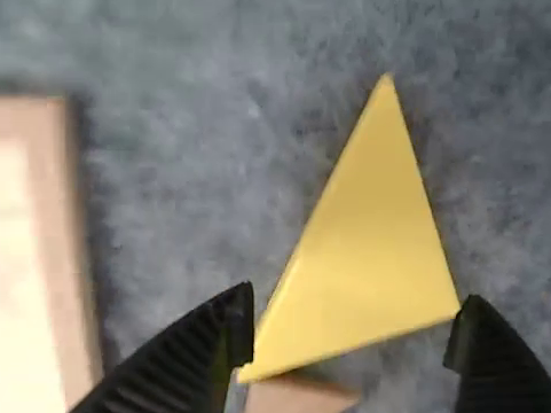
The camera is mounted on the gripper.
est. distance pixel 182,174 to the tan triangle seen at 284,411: 76 mm
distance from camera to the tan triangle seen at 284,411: 154 mm
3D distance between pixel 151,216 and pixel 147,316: 32 mm
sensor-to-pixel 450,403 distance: 159 mm
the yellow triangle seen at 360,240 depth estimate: 134 mm
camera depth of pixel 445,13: 128 mm
